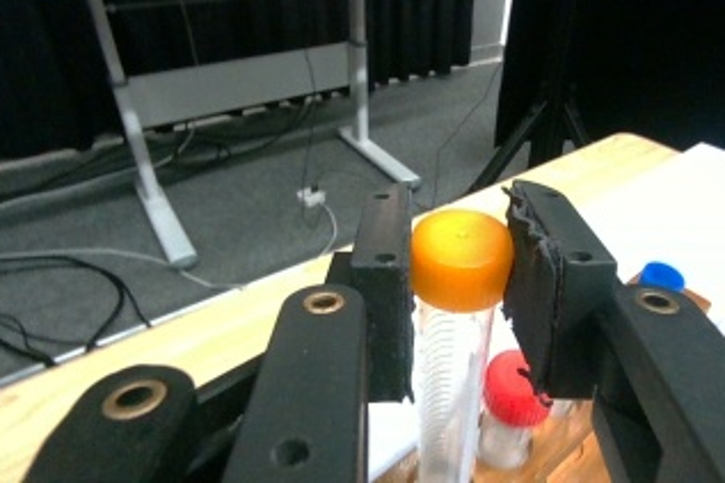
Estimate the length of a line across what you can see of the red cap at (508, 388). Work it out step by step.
Actual size ~ 2.0 cm
Opposite edges: (494, 360), (527, 425)
Apparent size = sqrt((527 - 494)**2 + (425 - 360)**2) = 73 px
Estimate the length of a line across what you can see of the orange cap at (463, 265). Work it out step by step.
Actual size ~ 2.0 cm
Opposite edges: (463, 211), (463, 312)
Apparent size = 312 - 211 = 101 px
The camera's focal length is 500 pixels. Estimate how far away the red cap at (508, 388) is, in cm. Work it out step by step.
Distance from the camera = focal length * actual size / apparent size = 500 * 2.0 / 73 = 13.7 cm
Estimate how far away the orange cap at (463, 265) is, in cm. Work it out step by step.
Distance from the camera = focal length * actual size / apparent size = 500 * 2.0 / 101 = 9.9 cm
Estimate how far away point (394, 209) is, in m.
0.095
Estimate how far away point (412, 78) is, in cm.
251.7
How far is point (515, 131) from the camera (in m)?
1.544
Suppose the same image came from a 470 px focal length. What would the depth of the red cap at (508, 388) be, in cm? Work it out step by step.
Distance from the camera = focal length * actual size / apparent size = 470 * 2.0 / 73 = 12.9 cm
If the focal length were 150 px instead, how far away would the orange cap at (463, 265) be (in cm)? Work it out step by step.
Distance from the camera = focal length * actual size / apparent size = 150 * 2.0 / 101 = 3.0 cm
